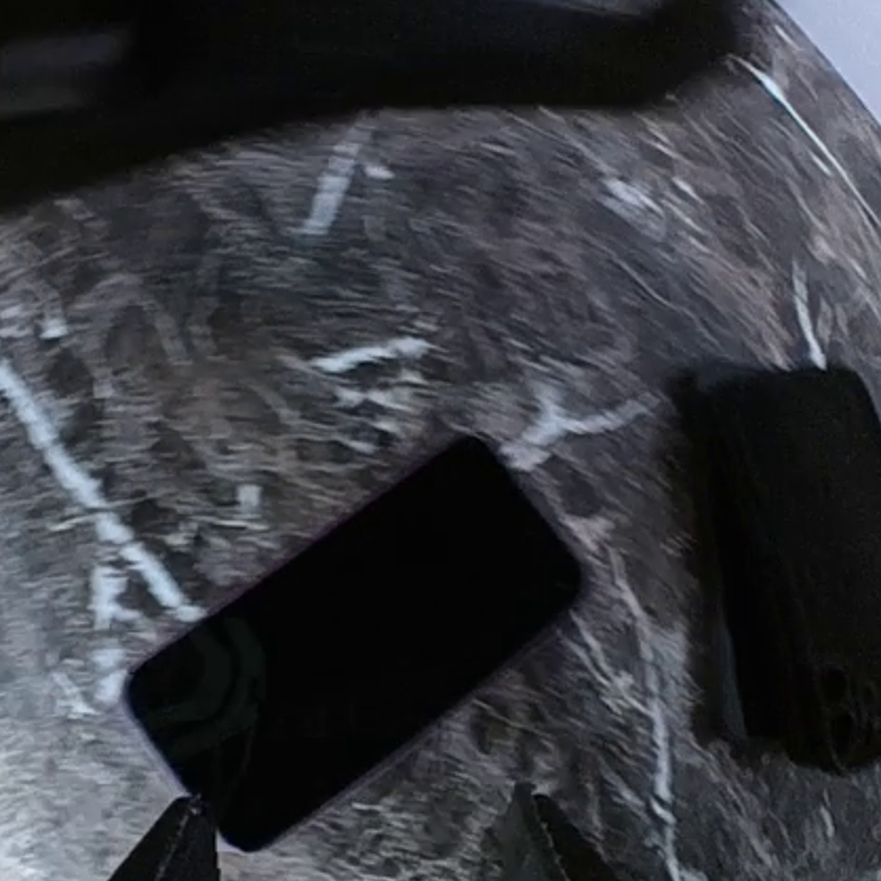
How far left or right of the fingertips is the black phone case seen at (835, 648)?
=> right by 6.7 inches
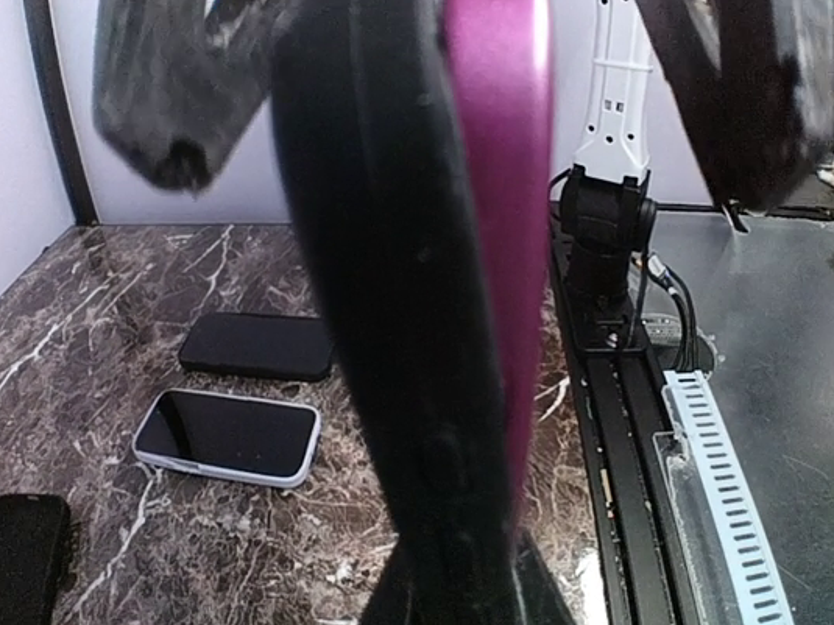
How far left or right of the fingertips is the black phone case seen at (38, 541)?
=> left by 11.8 inches
